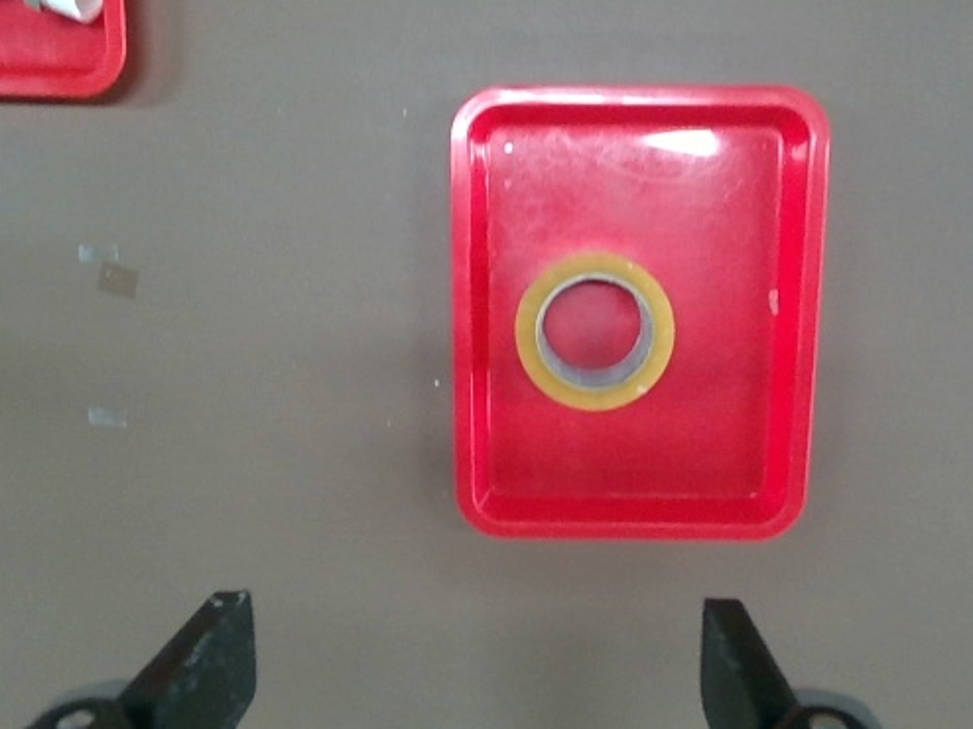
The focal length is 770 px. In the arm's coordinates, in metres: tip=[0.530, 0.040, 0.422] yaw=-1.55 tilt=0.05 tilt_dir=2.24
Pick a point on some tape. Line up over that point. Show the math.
Tape: at (583, 389)
Spot straight below the gripper: (535, 341)
Offset right in the picture ≈ 0.034 m
Offset up in the picture ≈ -0.032 m
Picture right, in the arm's axes = (cos(yaw), sin(yaw)) = (cos(-1.55), sin(-1.55)) = (0.021, -1.000)
Picture up, in the arm's axes = (-sin(yaw), cos(yaw)) = (1.000, 0.021)
Move = offset right × picture right + offset up × picture up = 0.034 × (0.021, -1.000) + (-0.032) × (1.000, 0.021) = (-0.031, -0.035) m
Target = tip + move = (0.530, 0.040) + (-0.031, -0.035) = (0.499, 0.005) m
Length of the move = √((-0.031)² + (-0.035)²) = 0.047 m
Lined up already (within 0.02 m)? 0.047 ≥ 0.02, so no
